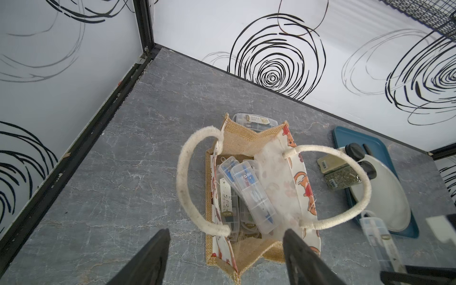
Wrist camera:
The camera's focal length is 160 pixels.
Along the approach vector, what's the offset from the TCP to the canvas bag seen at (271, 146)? 229 millimetres
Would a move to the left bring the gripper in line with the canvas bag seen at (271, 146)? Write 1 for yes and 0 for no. 0
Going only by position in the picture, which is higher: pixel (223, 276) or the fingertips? the fingertips
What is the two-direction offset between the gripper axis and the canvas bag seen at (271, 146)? right: 93 millimetres and down: 66 millimetres
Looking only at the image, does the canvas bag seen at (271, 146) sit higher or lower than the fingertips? higher
